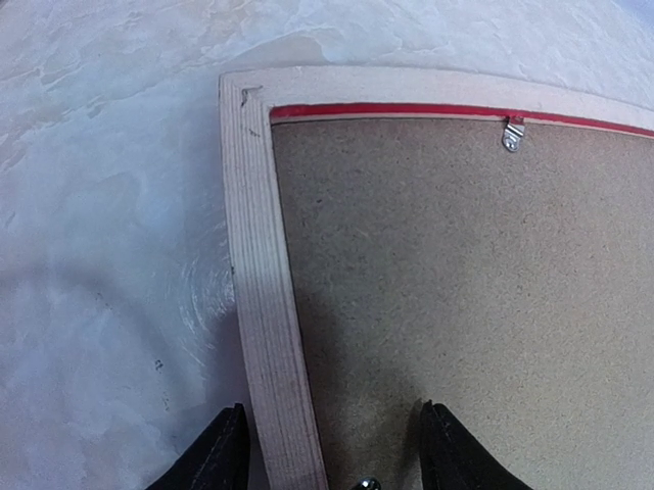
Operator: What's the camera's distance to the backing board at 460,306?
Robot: 10.9 centimeters.
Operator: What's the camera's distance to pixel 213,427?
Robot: 7.9 centimeters.
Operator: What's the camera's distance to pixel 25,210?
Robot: 9.8 centimeters.
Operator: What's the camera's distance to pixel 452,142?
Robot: 12.2 centimeters.
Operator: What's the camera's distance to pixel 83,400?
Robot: 9.0 centimeters.
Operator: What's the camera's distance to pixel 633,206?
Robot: 13.6 centimeters.
